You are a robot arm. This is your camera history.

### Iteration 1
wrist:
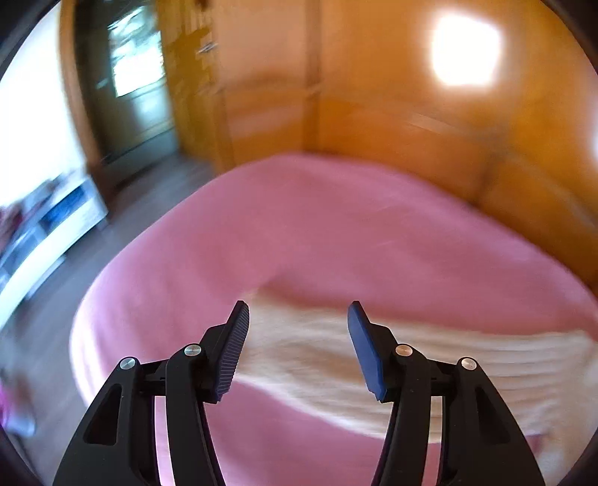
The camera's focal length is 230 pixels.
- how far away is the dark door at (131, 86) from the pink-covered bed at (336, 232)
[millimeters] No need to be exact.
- 2470 mm
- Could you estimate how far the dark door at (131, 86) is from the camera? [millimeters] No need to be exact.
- 1333 mm
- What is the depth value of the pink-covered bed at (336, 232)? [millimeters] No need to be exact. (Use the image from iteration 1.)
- 292 mm

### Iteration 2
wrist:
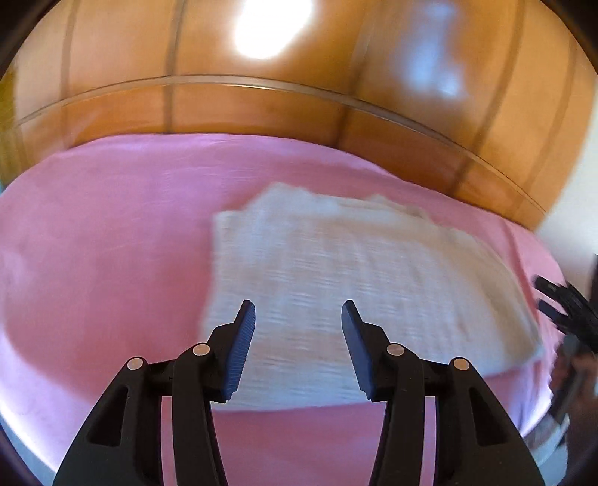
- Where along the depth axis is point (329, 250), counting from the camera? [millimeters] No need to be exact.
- 251 mm
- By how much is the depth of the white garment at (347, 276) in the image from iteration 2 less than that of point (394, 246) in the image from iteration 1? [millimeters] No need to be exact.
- 47 mm
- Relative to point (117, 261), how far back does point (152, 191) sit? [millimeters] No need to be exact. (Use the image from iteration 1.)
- 1257 mm
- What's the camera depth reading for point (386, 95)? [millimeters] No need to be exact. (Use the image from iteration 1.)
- 314 mm
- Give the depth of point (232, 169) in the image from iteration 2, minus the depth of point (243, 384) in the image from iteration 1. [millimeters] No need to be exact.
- 168 mm
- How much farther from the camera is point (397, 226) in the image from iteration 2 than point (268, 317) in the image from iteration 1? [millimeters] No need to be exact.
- 90 mm
